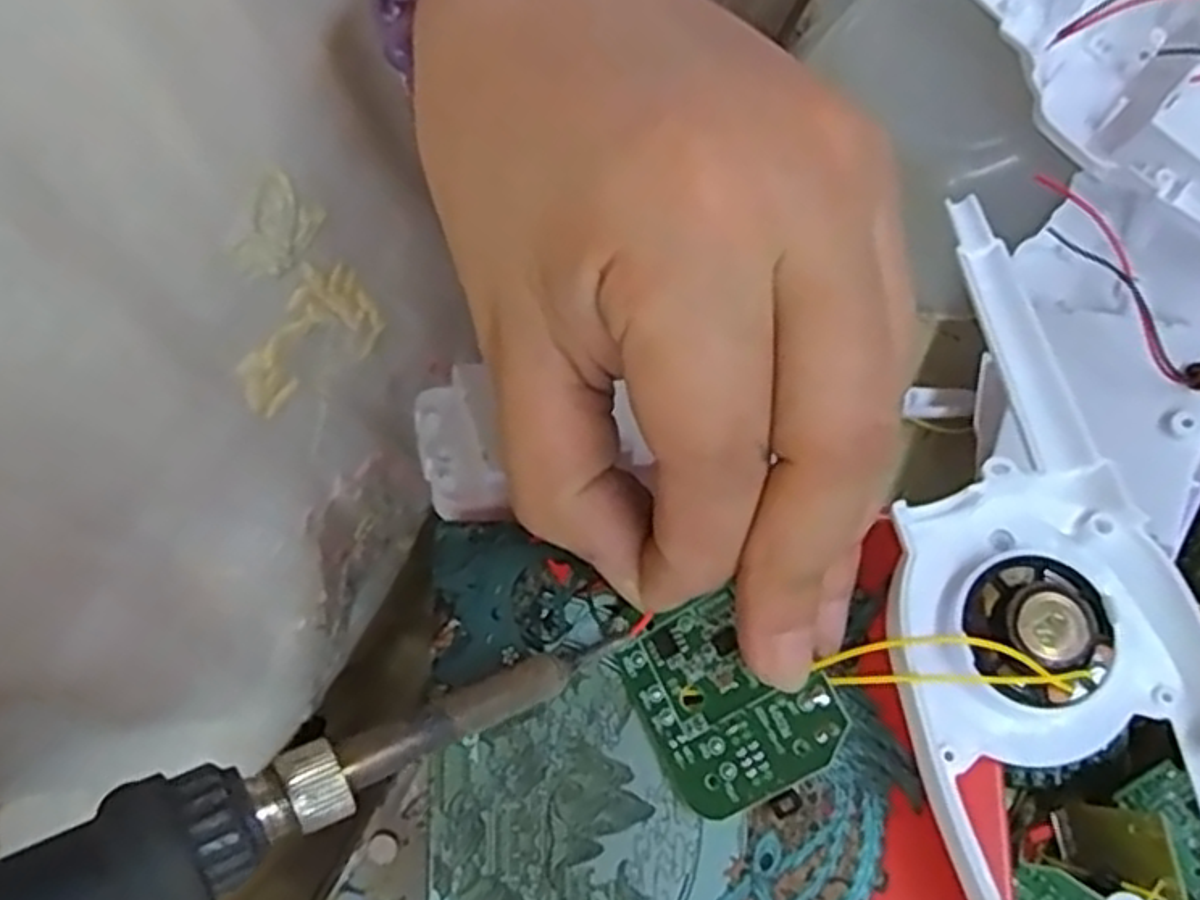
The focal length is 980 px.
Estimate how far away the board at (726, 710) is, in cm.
17.6
